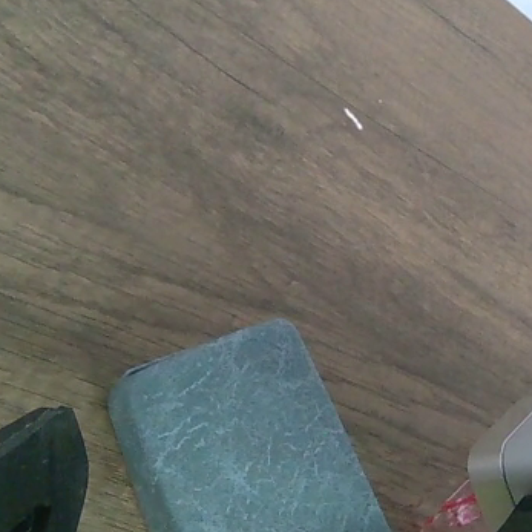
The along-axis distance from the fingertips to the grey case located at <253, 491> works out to 6.1 centimeters.
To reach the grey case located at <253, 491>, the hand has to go left.
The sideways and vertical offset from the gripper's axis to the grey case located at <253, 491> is 3.2 centimeters left and 8.2 centimeters down.
